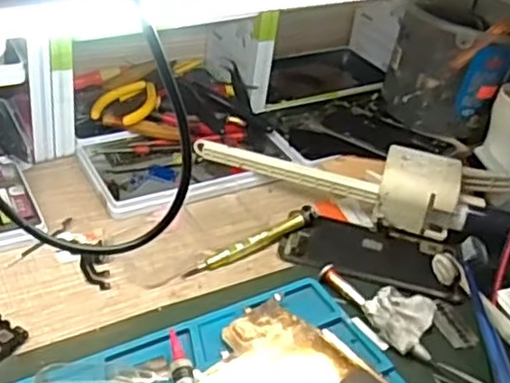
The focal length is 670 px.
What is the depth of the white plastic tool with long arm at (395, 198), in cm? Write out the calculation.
Edge pixels: (199, 140), (469, 209)
True size ~ 23.8 cm
Size in pixels = sqrt((469 - 199)**2 + (209 - 140)**2) = 279 px
Depth = focal length * true size / size in pixels = 670 * 23.8 / 279 = 57.2 cm
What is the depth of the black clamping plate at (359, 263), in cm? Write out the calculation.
Edge pixels: (278, 245), (460, 290)
True size ~ 14.7 cm
Size in pixels = sqrt((460 - 278)**2 + (290 - 245)**2) = 187 px
Depth = focal length * true size / size in pixels = 670 * 14.7 / 187 = 52.7 cm
